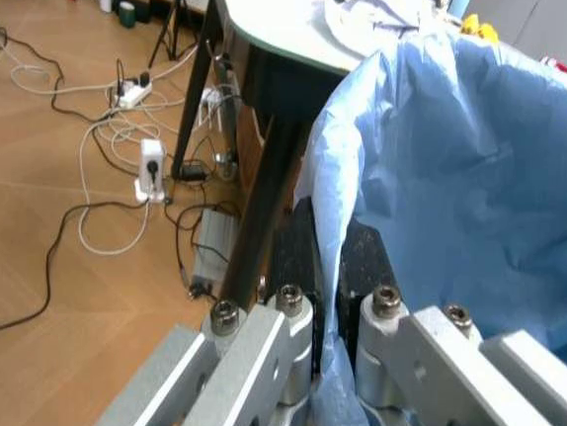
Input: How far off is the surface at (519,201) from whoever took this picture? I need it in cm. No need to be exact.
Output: 18 cm
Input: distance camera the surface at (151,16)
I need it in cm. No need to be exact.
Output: 216 cm
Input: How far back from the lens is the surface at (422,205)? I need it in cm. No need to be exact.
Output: 19 cm
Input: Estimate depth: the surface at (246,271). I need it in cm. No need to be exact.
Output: 43 cm
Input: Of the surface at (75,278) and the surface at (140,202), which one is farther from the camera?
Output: The surface at (140,202)
